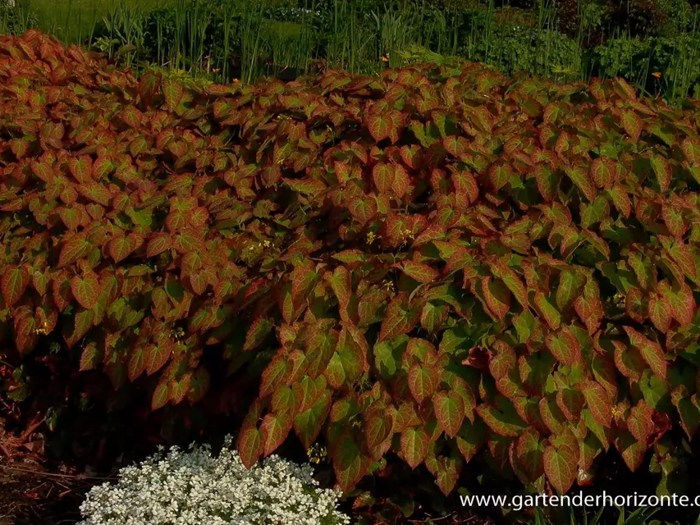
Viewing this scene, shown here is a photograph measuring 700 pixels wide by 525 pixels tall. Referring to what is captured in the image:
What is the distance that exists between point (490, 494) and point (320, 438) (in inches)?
20.8

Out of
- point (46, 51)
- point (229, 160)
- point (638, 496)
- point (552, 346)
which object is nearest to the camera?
point (552, 346)

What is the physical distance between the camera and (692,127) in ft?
9.50

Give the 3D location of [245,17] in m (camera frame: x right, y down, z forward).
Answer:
(-0.53, -1.24, 4.53)

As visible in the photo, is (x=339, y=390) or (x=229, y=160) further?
(x=229, y=160)

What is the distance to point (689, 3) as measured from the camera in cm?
1655

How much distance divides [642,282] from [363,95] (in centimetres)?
131

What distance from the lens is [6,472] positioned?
3.06 meters

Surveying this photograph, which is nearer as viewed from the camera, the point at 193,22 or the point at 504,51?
the point at 193,22

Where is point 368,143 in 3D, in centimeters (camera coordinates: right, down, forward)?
(6, -39, 294)

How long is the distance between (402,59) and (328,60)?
59cm

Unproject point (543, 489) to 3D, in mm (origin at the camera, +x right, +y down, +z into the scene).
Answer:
(529, 619, 2446)

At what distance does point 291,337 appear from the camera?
87.5 inches

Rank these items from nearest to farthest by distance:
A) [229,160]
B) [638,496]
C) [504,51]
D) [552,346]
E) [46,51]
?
[552,346], [638,496], [229,160], [46,51], [504,51]

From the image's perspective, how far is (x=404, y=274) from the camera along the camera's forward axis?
2.35 m

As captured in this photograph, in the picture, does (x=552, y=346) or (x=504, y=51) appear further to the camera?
(x=504, y=51)

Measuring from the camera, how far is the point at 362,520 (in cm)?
261

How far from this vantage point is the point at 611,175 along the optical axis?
8.35 feet

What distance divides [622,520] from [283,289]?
1.04 metres

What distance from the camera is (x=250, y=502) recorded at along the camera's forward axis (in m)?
2.22

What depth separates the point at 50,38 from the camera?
4526 mm

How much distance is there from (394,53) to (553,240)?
2.37 m

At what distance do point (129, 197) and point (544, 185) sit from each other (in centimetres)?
132
